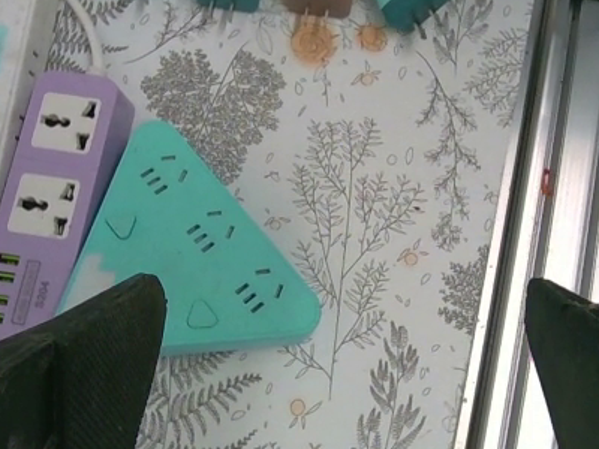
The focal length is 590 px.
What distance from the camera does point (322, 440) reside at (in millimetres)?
328

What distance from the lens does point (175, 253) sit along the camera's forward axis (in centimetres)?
31.5

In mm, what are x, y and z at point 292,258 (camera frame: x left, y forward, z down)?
(3, 350, 20)

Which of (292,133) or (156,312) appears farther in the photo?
(292,133)

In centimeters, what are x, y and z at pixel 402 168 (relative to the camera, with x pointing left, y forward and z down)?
(-6.4, 35.9, -3.5)

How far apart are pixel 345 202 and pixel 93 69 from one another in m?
0.176

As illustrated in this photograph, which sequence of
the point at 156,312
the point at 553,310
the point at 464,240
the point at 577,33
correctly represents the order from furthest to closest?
1. the point at 577,33
2. the point at 464,240
3. the point at 156,312
4. the point at 553,310

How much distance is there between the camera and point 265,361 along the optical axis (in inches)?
13.31

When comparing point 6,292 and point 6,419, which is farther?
point 6,292

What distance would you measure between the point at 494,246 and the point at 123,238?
212 millimetres

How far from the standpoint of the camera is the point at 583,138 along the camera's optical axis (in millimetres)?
359

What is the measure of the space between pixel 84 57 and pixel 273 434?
0.262 metres

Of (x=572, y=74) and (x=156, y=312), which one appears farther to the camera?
(x=572, y=74)

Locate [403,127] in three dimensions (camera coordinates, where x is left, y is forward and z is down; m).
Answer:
(-0.066, 0.364, -0.061)

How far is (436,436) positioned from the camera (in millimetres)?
325

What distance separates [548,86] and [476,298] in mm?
148

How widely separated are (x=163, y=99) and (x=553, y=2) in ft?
0.872

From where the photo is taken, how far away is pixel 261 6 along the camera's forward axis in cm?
38.6

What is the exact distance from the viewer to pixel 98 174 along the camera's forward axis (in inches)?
13.20

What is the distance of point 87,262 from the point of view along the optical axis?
1.010 feet

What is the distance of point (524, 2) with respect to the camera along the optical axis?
380 millimetres

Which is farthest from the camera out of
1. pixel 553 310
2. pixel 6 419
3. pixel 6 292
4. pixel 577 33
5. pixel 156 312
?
pixel 577 33

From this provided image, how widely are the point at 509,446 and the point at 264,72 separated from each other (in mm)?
268
